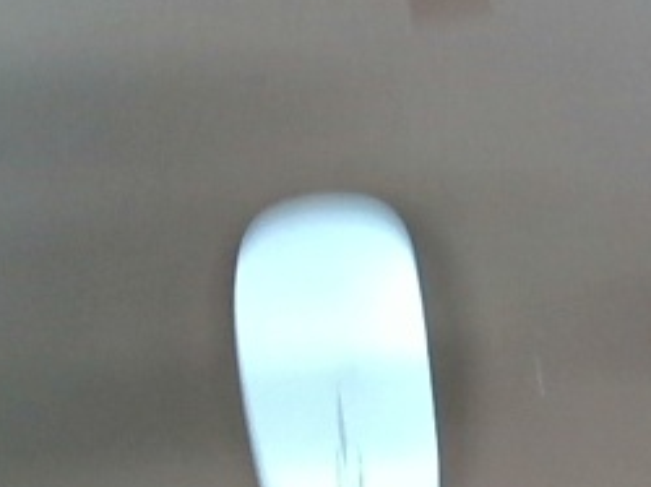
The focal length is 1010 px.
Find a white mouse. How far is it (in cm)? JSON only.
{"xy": [332, 324], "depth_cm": 31.8}
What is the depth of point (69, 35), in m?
0.306
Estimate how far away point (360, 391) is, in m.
0.323
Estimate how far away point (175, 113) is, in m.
0.313
